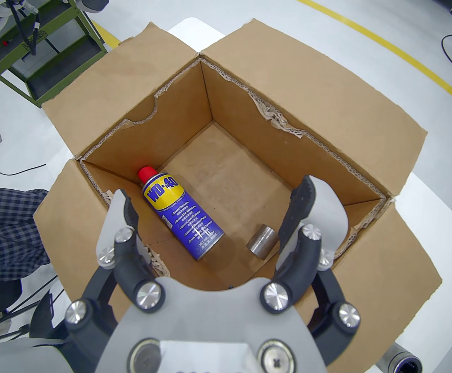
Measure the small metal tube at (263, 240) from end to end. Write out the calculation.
True size ≈ 5.2 cm
Opposite edges: (253, 254), (272, 229)
Apparent size = √((272 − 253)² + (254 − 229)²) = 31 px
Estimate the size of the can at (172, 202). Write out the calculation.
True size ≈ 16.0 cm
Opposite edges: (149, 176), (211, 247)
Apparent size = √((211 − 149)² + (247 − 176)²) = 94 px
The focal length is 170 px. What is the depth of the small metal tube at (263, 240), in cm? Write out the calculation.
Distance from the camera = focal length × true size / apparent size = 170 × 5.2 / 31 = 28.5 cm
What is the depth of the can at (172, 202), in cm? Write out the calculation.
Distance from the camera = focal length × true size / apparent size = 170 × 16.0 / 94 = 28.9 cm
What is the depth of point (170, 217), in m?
0.28
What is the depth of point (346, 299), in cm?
15.2
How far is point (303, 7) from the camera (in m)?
1.29
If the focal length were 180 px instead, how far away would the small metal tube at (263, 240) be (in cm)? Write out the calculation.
Distance from the camera = focal length × true size / apparent size = 180 × 5.2 / 31 = 30.2 cm
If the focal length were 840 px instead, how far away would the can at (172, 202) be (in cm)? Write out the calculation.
Distance from the camera = focal length × true size / apparent size = 840 × 16.0 / 94 = 143.0 cm
